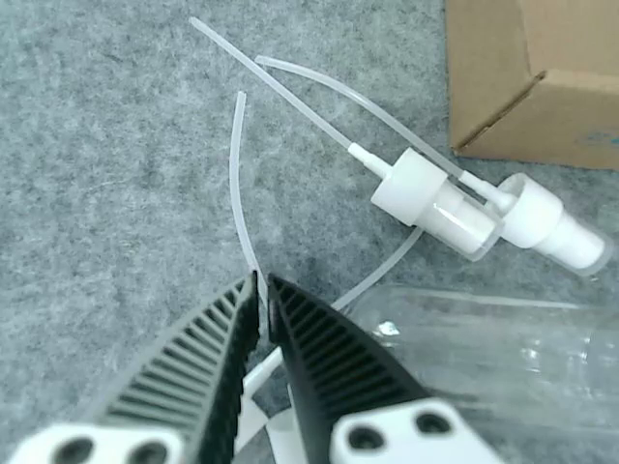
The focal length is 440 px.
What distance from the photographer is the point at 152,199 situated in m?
0.17

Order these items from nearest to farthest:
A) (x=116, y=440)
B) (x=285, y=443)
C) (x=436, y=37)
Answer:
(x=116, y=440), (x=285, y=443), (x=436, y=37)

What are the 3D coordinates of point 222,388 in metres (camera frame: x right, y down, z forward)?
(-0.018, 0.031, 0.091)

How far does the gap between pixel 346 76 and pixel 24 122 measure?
134 millimetres

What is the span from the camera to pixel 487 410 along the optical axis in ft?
0.51

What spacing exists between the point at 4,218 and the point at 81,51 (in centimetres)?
7.6

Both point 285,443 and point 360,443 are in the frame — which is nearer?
point 360,443

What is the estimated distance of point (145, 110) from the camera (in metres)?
0.18

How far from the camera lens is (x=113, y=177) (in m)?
0.17

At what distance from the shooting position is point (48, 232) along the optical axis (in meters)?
0.17

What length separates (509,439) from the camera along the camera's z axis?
154 millimetres

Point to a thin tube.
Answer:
[234, 164]

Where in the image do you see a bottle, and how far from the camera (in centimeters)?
[484,349], 15.7 centimeters

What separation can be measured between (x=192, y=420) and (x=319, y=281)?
95 millimetres

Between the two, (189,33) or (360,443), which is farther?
(189,33)

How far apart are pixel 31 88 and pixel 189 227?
0.291ft

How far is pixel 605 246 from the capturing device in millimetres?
158

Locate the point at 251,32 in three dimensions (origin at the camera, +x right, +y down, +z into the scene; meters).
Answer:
(-0.025, -0.089, 0.190)

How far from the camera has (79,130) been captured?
177mm
